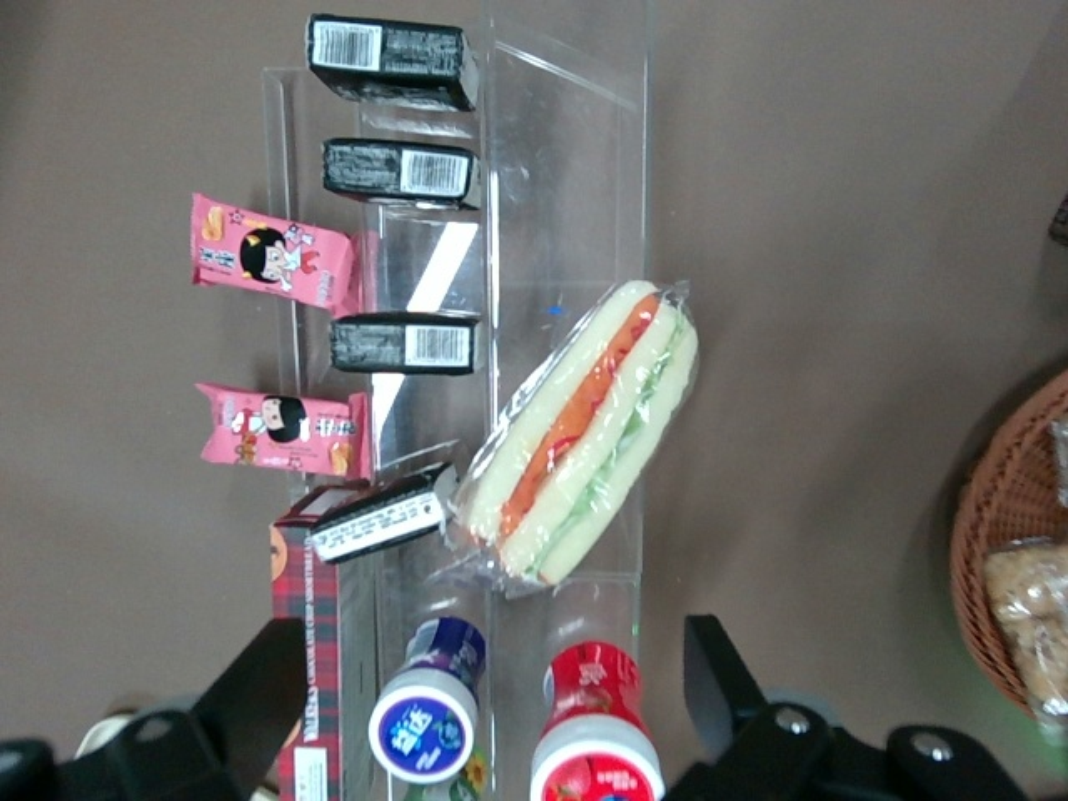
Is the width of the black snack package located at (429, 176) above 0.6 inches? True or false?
True
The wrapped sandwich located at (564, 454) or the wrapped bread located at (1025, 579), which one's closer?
The wrapped sandwich is closer.
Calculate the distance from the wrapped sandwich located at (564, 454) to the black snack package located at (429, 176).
Around 6.3 inches, point to point.
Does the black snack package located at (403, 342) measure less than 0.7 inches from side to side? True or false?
False
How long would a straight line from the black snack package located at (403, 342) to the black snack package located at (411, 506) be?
Best guess: 3.4 inches.
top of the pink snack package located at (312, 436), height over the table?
Its top is 2.7 inches up.
